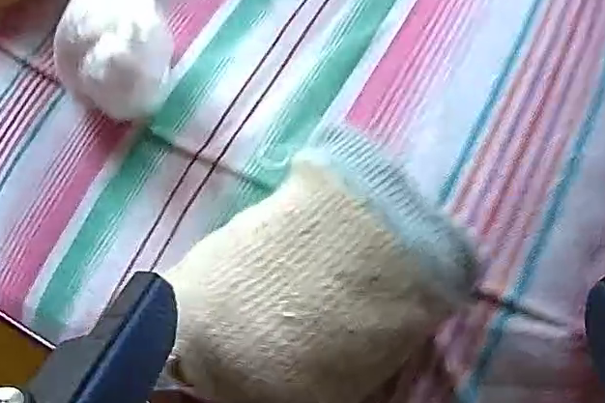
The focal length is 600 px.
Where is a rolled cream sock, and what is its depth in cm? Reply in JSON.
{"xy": [315, 309], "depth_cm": 12.2}
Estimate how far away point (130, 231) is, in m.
0.179
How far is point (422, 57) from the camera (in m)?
0.197
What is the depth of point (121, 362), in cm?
8.6
